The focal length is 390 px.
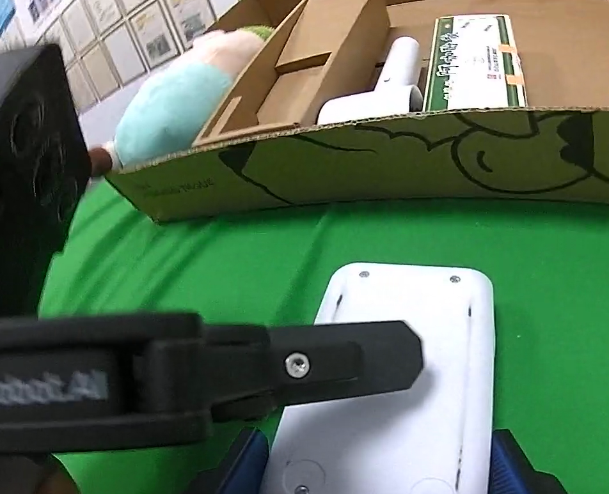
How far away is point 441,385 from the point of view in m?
0.100

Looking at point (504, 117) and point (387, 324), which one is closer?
point (387, 324)

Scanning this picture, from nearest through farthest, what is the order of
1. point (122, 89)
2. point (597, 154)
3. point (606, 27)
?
point (597, 154) → point (606, 27) → point (122, 89)

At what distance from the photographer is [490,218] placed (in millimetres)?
191

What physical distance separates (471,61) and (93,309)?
32.2cm

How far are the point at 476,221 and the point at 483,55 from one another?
0.125 m

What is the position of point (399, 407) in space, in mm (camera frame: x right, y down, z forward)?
(26, 44, 100)

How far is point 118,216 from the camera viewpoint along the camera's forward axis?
0.413 m

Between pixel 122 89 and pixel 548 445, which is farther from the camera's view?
pixel 122 89

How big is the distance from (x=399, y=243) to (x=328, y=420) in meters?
0.117

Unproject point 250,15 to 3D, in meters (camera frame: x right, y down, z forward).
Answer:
(-0.084, -0.311, 0.455)

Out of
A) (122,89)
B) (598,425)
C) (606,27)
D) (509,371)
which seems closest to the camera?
(598,425)

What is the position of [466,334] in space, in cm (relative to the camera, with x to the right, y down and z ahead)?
(4.8, 2.6, 10.9)

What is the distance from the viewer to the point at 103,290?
29.4cm

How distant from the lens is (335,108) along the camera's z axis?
0.218m

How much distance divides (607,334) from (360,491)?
115 mm

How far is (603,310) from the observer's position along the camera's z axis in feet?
0.415

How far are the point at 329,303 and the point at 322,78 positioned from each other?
0.158 meters

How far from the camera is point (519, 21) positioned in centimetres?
30.5

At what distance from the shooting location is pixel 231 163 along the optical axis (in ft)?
0.771

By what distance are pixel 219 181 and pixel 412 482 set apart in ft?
0.707

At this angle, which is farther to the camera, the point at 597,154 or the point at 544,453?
the point at 597,154

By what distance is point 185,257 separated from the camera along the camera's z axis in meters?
0.272
